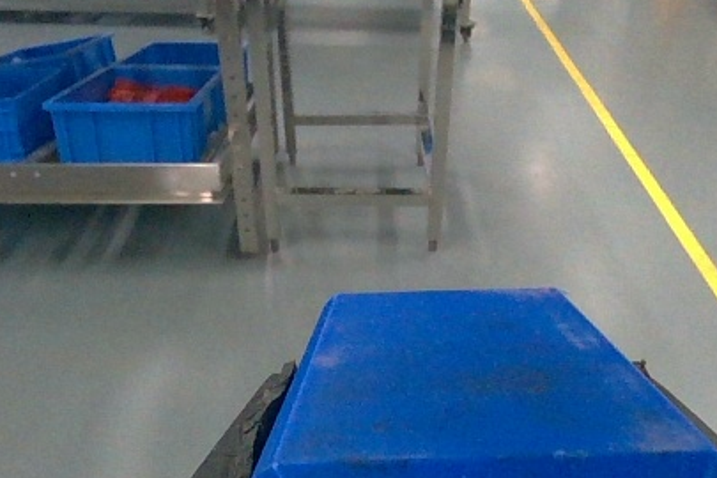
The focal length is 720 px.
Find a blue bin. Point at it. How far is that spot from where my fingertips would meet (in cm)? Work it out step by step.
Where the fingertips would meet: pixel (463, 410), depth ~ 10.0 cm
Blue bin: pixel (96, 131), depth ~ 171.7 cm
Forward = object depth - fingertip depth = 171.7 - 10.0 = 161.7 cm
Right of the fingertips ~ -74.1 cm
Down from the fingertips ~ -30.4 cm
Distance = sqrt(forward**2 + right**2 + down**2) = sqrt(161.7**2 + (-74.1)**2 + (-30.4)**2) = 180.4 cm
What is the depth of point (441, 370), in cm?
8.2
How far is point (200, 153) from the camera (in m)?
1.832
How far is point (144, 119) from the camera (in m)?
1.712
